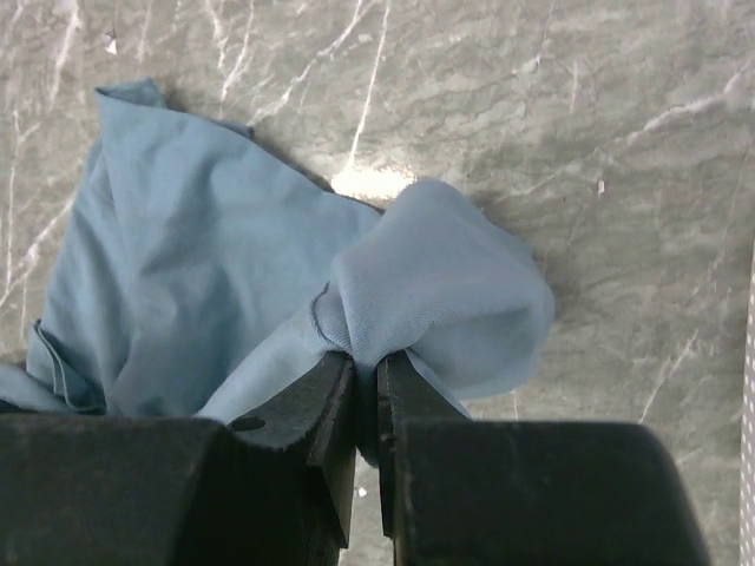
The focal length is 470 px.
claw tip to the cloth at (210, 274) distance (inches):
8.3
